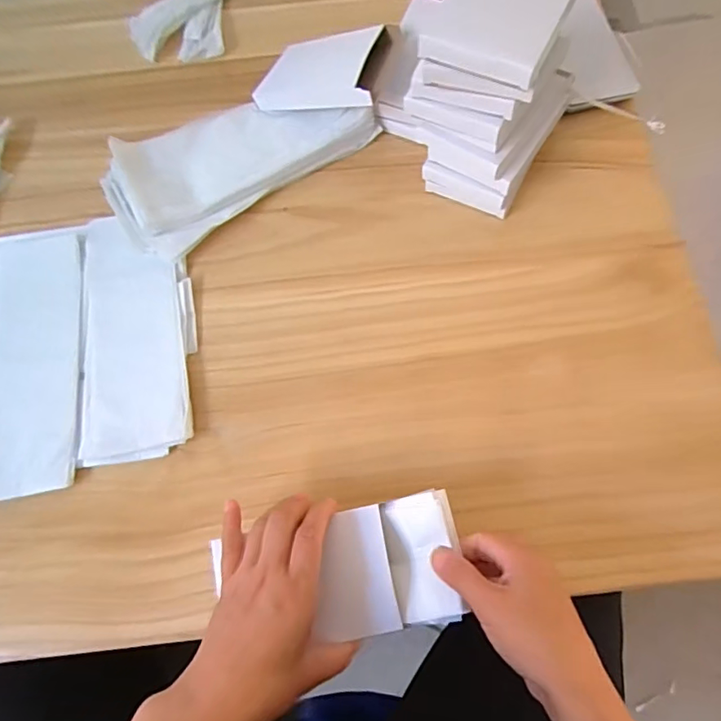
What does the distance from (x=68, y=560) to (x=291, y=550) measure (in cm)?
21.5

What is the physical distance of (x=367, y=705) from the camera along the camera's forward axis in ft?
1.385

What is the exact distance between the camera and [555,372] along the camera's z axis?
0.433 meters

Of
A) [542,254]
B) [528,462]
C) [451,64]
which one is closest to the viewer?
[451,64]

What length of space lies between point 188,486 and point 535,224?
406mm

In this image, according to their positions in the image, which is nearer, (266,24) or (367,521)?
(367,521)

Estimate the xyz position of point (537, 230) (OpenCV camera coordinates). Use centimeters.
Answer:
(17.7, -12.9, 49.3)

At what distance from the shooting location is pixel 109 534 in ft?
1.380

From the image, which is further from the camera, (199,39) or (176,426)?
(199,39)

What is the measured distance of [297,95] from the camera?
0.544m

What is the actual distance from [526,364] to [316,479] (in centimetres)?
21.1

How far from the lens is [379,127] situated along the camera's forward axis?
1.792ft

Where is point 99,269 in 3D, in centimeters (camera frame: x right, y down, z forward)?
(-25.6, -8.9, 51.6)

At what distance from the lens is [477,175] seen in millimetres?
459

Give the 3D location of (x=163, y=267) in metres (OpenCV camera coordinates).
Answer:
(-0.190, -0.090, 0.504)

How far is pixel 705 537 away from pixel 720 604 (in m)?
0.597

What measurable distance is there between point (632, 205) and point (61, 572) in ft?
1.984

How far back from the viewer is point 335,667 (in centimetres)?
32.8

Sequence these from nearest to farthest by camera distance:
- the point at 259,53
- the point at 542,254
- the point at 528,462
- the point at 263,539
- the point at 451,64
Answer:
the point at 263,539
the point at 451,64
the point at 528,462
the point at 542,254
the point at 259,53

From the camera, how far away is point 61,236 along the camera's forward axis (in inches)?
20.62

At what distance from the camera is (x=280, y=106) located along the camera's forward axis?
0.546 m

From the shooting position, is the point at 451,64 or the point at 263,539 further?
the point at 451,64

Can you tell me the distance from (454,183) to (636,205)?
0.180 m
